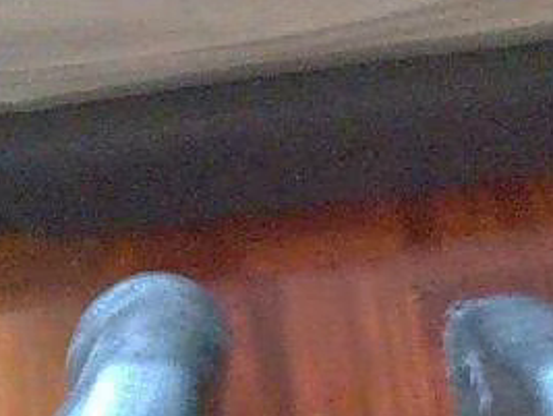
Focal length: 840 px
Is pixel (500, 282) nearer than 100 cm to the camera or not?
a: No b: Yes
b
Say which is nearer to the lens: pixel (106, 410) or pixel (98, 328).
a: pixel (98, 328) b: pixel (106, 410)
b
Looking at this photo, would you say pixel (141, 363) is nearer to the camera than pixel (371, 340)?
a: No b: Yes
b
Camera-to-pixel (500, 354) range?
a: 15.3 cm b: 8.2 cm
b
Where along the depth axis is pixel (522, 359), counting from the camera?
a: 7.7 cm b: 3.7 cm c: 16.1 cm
a
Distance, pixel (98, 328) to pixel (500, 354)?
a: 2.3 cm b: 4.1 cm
b
